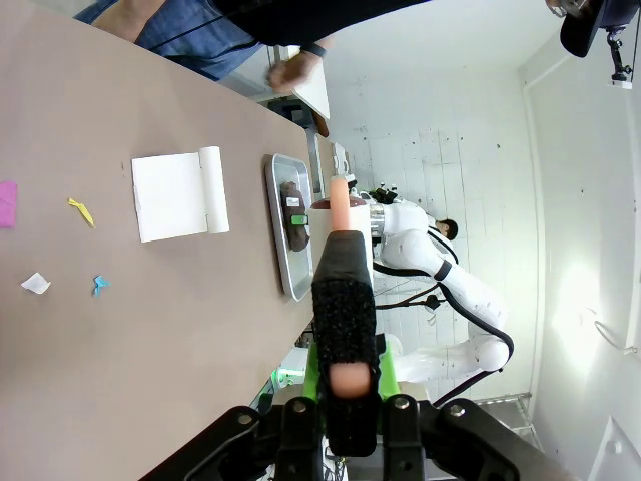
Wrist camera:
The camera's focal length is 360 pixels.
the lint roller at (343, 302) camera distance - 10 cm
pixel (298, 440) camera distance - 8 cm
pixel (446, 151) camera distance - 339 cm
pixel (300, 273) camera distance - 100 cm
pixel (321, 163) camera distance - 212 cm
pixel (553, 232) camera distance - 287 cm
